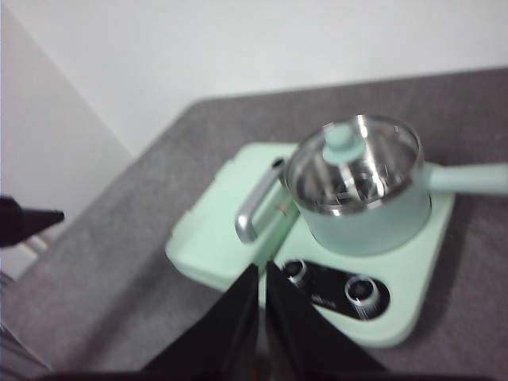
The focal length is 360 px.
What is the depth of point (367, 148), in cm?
43.1
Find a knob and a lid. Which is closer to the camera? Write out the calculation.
Knob: at (360, 289), depth ≈ 37.6 cm
Lid: at (360, 160), depth ≈ 41.4 cm
Depths: 37.6 < 41.4
Answer: knob
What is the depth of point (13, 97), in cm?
131.6
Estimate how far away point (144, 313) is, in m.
0.581
